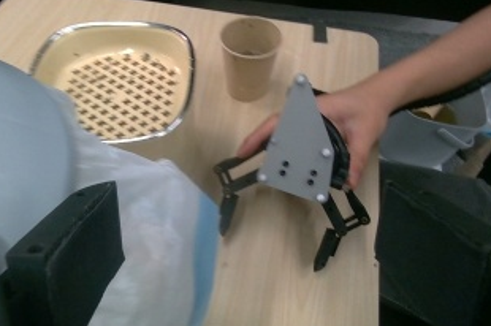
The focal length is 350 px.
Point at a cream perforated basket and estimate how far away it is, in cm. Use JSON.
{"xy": [117, 64], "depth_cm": 34.7}
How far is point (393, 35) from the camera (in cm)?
154.8
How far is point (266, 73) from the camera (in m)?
0.419
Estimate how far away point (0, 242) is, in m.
0.098
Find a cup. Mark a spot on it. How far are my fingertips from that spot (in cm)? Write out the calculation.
Where the fingertips would meet: pixel (244, 201), depth ≈ 11.4 cm
Cup: pixel (251, 34), depth ≈ 42.3 cm
Forward = object depth - fingertip depth = 42.3 - 11.4 = 30.9 cm
Right of the fingertips ≈ 3.4 cm
Down from the fingertips ≈ -18.7 cm
Distance = sqrt(forward^2 + right^2 + down^2) = sqrt(30.9^2 + 3.4^2 + (-18.7)^2) = 36.3 cm
